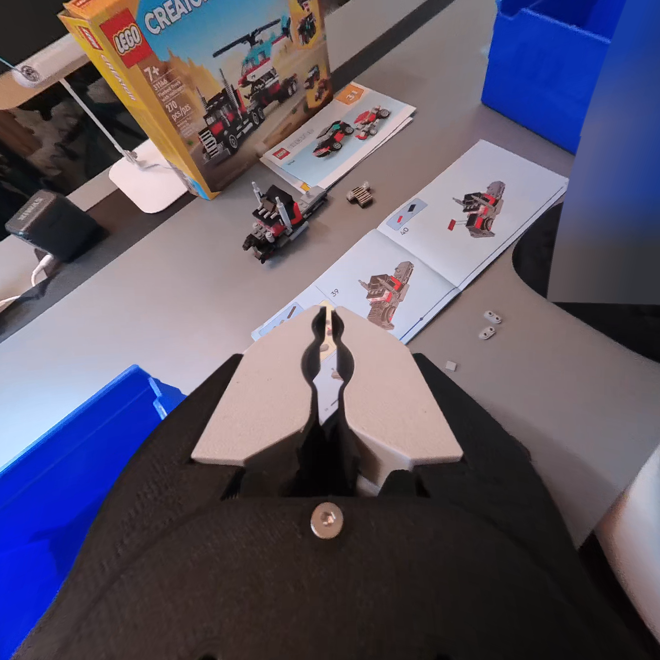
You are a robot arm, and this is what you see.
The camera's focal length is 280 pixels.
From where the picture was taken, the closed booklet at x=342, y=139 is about 406 mm away.
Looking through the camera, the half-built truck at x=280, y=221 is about 318 mm away.
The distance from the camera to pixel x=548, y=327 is 266 mm.
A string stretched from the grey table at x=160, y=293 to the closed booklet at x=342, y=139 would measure 335 mm.
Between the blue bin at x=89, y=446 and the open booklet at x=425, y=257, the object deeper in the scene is the open booklet.
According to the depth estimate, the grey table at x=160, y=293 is 356 mm from the camera.
